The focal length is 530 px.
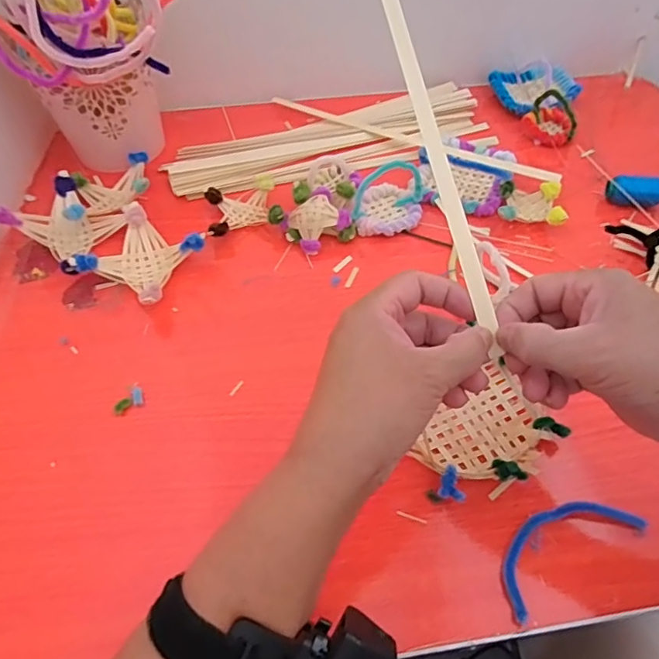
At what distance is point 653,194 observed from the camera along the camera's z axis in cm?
49.6

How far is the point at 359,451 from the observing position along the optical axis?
23.4 cm

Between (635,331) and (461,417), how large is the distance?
172 mm

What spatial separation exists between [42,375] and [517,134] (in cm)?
54.3

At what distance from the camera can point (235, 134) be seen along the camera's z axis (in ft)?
2.031

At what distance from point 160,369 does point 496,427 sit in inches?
10.38

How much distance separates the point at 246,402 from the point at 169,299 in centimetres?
13.3

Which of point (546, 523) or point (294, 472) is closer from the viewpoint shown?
point (294, 472)

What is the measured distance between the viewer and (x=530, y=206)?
0.523 metres

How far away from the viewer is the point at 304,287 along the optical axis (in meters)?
0.476

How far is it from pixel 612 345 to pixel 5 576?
14.83 inches

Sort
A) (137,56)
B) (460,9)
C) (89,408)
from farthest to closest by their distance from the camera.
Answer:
1. (460,9)
2. (137,56)
3. (89,408)

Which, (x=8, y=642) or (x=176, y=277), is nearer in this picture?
(x=8, y=642)

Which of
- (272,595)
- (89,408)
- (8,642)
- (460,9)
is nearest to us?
(272,595)

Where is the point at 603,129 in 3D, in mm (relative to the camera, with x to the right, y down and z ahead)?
(343, -250, 650)

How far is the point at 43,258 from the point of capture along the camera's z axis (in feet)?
1.661

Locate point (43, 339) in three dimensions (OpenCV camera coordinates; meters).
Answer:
(-0.236, 0.008, 0.451)

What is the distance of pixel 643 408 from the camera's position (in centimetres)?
23.7

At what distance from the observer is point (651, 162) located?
58.2cm

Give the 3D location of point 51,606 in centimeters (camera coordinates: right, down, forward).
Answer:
(-16.8, 16.8, 33.0)

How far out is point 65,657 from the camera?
0.316m

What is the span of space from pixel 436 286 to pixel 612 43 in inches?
23.36

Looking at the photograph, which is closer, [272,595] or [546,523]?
[272,595]
